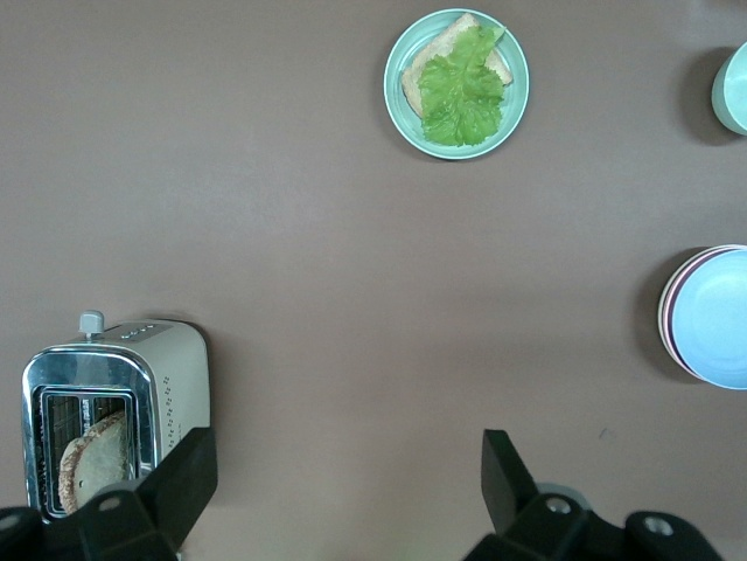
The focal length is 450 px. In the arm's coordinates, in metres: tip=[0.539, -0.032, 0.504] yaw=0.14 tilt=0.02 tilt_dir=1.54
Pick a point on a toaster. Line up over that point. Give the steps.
Toaster: pixel (141, 368)
Going straight down, the gripper lands at: (370, 302)
Offset right in the image ≈ -0.262 m
Offset up in the image ≈ -0.053 m
Image right, in the arm's axes = (cos(yaw), sin(yaw)) = (cos(0.14), sin(0.14)) = (0.990, 0.140)
Image up, in the arm's axes = (-sin(yaw), cos(yaw)) = (-0.140, 0.990)
Move = offset right * image right + offset up * image up = -0.262 * (0.990, 0.140) + (-0.053) * (-0.140, 0.990) = (-0.252, -0.089) m
Goal = tip + move = (0.539, -0.032) + (-0.252, -0.089) = (0.287, -0.121) m
Length of the move = sqrt((-0.252)^2 + (-0.089)^2) = 0.267 m
Lined up already (within 0.02 m)? 0.267 >= 0.02, so no
